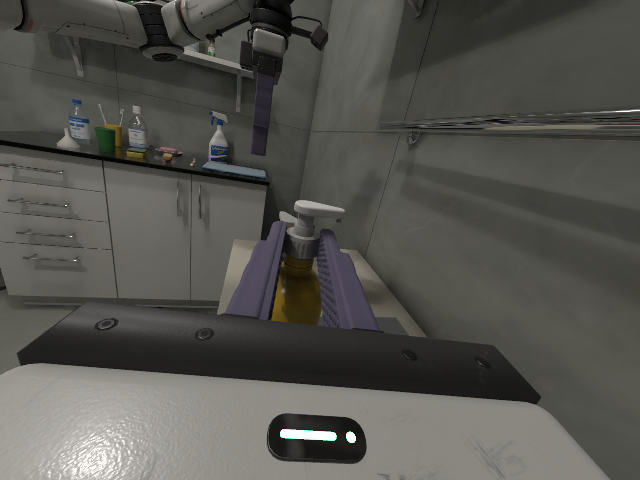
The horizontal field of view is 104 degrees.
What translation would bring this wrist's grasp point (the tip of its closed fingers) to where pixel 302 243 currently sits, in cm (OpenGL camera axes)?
(0.2, -0.4, 2.1)

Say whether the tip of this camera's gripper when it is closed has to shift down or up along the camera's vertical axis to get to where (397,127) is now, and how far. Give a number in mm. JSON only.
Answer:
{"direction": "up", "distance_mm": 201}

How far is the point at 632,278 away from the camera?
210 mm

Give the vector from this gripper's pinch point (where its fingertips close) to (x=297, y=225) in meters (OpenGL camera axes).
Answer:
(-0.002, 0.010, 0.016)

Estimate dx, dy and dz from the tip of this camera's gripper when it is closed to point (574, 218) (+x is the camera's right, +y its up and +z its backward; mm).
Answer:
(271, 20, -44)

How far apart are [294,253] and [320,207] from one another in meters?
0.040

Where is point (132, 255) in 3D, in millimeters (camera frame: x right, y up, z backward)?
(-946, -78, -1261)

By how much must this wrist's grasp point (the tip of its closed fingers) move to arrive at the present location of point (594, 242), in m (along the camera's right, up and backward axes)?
(0.274, -0.004, -0.028)

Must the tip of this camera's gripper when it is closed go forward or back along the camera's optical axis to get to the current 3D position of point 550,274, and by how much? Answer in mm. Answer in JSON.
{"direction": "forward", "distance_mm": 59}

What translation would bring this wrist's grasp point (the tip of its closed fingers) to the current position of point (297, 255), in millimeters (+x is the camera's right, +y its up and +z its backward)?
(-2, -13, 17)

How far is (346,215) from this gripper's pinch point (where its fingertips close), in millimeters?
660

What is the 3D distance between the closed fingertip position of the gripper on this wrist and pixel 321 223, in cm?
93.9

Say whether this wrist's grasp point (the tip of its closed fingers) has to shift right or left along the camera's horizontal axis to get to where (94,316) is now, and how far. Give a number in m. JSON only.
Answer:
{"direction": "left", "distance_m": 0.044}

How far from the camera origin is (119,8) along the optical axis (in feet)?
1.432

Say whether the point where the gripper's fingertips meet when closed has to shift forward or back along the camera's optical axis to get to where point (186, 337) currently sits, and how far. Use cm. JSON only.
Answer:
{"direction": "back", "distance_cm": 14.3}

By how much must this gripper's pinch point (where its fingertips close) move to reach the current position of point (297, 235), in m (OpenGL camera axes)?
(-0.002, 0.002, 0.016)

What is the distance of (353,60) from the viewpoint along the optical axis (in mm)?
938

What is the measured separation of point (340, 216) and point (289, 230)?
42 mm

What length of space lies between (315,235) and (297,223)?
0.058 feet

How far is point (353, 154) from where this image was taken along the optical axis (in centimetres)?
84.6
